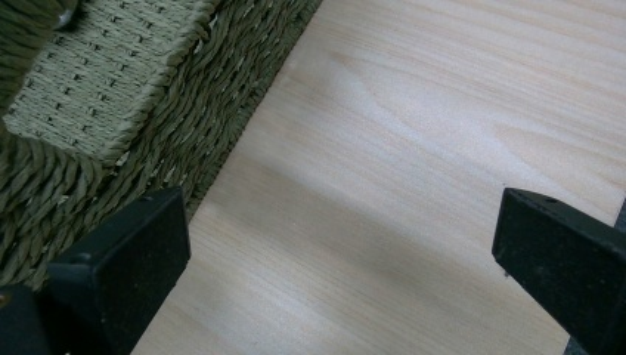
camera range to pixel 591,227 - 0.07m
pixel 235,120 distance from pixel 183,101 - 0.04m
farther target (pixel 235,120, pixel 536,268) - Pixel 235,120
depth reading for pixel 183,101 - 0.12m
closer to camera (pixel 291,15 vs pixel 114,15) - Pixel 291,15
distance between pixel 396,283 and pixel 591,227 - 0.09m
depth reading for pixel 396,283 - 0.15m
